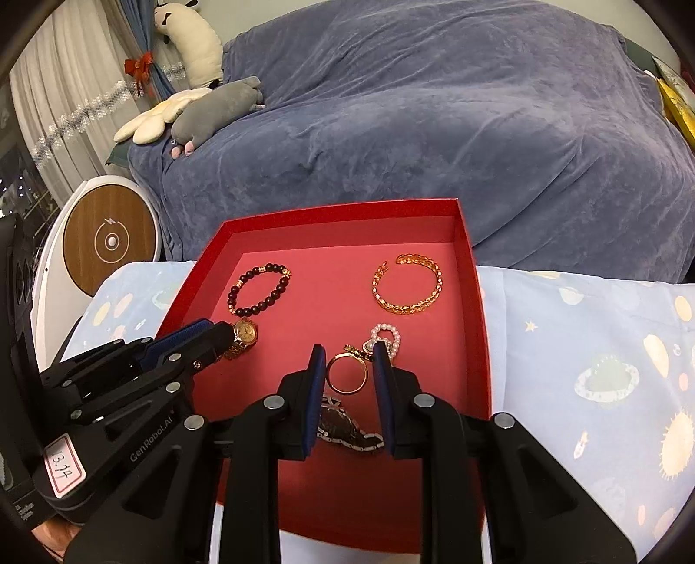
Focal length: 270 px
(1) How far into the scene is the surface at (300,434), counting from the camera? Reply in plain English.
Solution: The depth of the surface at (300,434) is 6.9 centimetres.
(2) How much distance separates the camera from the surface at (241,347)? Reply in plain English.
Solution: Relative to the camera, the surface at (241,347) sits at a depth of 20.8 centimetres.
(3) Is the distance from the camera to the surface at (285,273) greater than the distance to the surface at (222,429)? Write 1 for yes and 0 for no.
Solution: 1
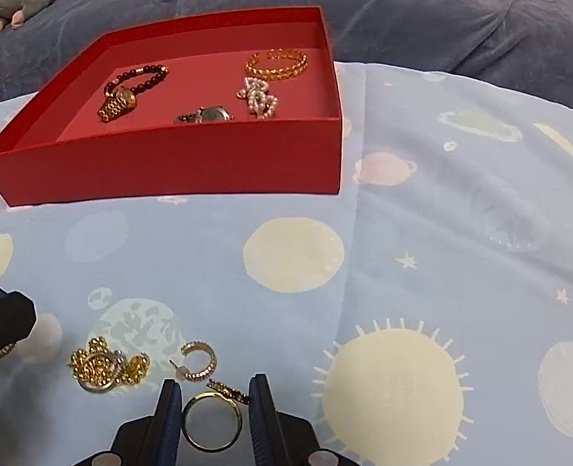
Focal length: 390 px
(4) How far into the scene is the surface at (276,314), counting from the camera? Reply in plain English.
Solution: The depth of the surface at (276,314) is 17.0 centimetres.
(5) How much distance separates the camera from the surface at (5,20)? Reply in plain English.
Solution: Relative to the camera, the surface at (5,20) sits at a depth of 82.8 centimetres.
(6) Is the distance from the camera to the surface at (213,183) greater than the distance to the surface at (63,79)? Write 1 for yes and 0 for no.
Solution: 0
